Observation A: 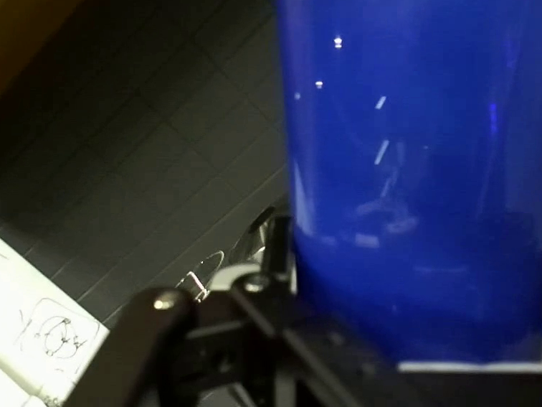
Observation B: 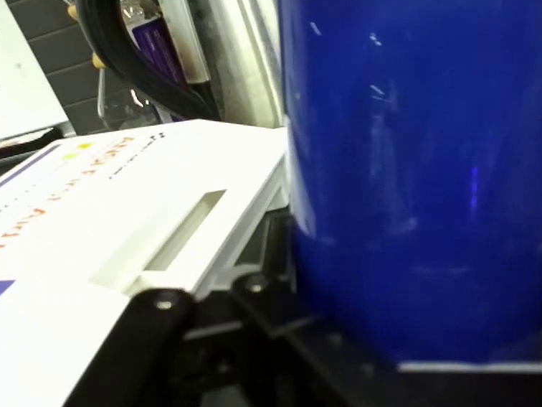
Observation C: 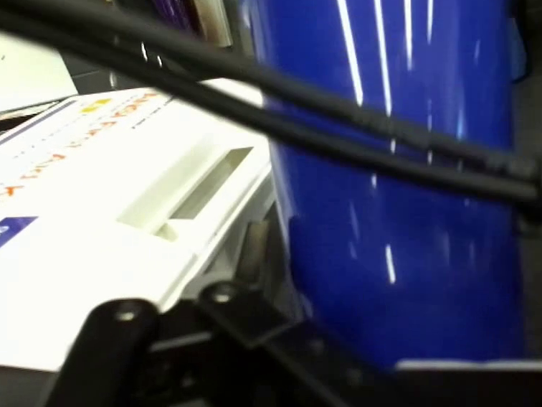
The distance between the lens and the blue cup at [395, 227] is 125 millimeters.
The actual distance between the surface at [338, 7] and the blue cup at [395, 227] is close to 54 millimeters.
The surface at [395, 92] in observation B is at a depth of 100 millimeters.
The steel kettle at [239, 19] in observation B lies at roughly 434 millimeters from the camera.
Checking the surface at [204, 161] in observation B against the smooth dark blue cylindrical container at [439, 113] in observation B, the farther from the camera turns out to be the surface at [204, 161] in observation B.
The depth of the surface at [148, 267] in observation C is 199 millimeters.
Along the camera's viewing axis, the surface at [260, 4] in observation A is 604 millimeters out.
